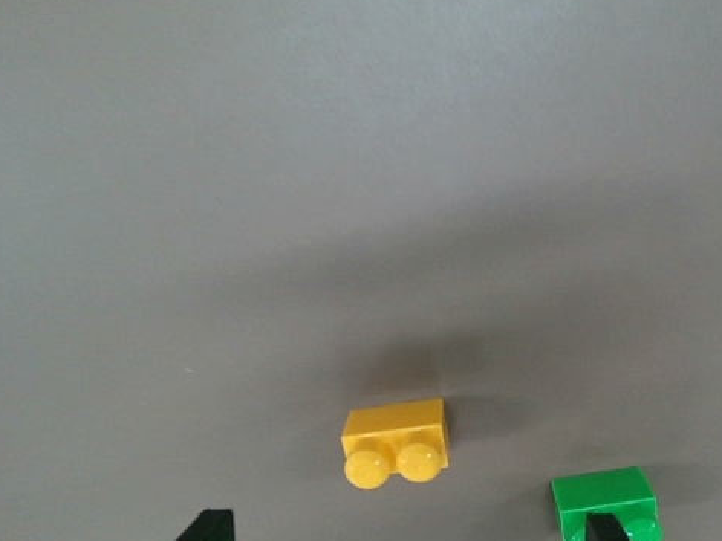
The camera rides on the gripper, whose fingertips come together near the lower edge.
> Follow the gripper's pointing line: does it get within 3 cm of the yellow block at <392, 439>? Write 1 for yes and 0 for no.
0
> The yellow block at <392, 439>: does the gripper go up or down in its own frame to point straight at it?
down
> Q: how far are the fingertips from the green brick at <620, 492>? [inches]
10.4
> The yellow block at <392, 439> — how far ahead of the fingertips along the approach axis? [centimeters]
19.3
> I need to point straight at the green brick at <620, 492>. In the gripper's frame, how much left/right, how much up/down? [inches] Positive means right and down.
(4.8, 3.3)
